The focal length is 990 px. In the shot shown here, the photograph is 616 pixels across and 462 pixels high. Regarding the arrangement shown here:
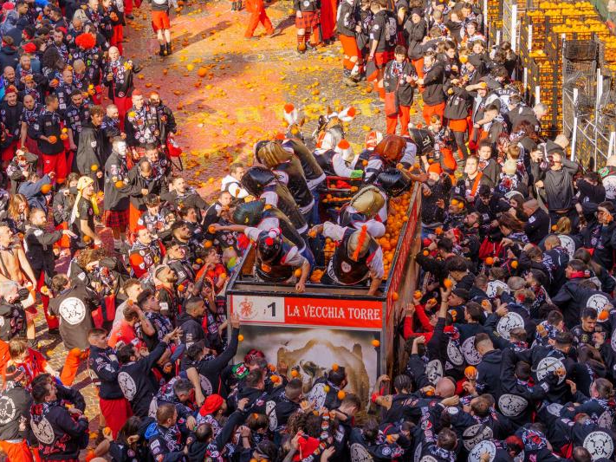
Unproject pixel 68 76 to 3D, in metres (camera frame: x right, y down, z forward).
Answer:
(-4.09, -2.63, 16.86)

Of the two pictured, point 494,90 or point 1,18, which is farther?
point 1,18

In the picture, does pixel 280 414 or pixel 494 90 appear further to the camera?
pixel 494 90

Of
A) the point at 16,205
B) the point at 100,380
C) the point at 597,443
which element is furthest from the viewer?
the point at 16,205

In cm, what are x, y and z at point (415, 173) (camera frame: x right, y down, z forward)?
(142, -76, 1309)

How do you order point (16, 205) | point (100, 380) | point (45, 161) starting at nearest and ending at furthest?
1. point (100, 380)
2. point (16, 205)
3. point (45, 161)

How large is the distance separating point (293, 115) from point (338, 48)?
29.9 ft

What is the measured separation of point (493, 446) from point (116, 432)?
13.8 feet

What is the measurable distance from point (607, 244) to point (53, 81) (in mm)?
9684

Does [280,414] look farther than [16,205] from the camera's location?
No

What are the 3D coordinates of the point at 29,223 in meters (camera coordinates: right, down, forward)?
(-3.79, -0.11, 13.51)

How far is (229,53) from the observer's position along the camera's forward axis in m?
23.3

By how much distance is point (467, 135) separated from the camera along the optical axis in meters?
18.1

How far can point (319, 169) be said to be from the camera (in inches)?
511

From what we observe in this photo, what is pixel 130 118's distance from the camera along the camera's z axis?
53.7 feet

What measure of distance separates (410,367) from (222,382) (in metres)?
2.00

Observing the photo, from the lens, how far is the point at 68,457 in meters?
9.94

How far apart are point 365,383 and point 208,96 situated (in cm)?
1196

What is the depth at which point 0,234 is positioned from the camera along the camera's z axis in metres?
12.9

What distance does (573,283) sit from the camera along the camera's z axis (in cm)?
1138

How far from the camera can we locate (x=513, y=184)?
13.9 meters

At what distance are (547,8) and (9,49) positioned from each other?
10.7 meters

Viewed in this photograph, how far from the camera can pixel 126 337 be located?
1105 cm
